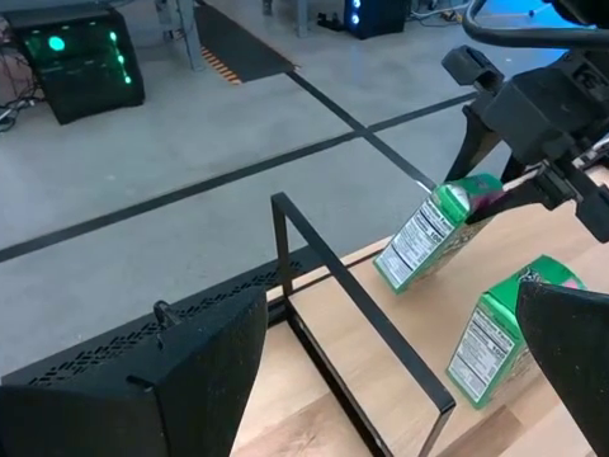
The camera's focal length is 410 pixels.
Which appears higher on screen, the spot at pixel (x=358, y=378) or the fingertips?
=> the fingertips
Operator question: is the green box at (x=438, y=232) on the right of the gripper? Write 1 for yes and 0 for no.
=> 1
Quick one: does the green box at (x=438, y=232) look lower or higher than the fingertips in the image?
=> higher
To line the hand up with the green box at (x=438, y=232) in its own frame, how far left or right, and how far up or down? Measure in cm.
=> 6.3 cm to the right, 6.6 cm down
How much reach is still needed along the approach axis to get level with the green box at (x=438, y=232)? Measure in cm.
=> 23.8 cm
